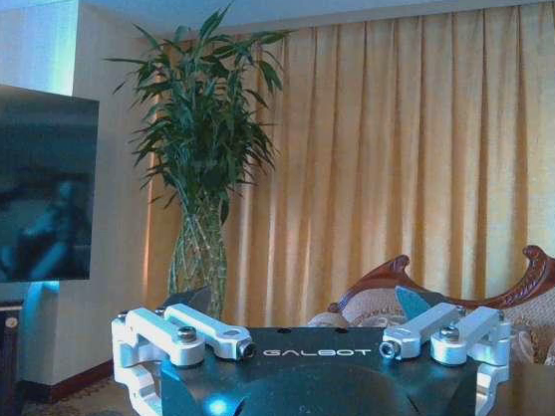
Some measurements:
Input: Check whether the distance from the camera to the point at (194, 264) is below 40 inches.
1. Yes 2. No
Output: 2
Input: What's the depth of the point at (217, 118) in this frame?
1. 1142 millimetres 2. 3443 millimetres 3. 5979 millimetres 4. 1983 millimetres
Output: 4
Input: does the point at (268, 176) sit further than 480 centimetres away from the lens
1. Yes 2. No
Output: 2
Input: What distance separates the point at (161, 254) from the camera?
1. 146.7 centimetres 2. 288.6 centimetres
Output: 2
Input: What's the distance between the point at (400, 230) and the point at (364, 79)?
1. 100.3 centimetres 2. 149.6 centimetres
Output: 1
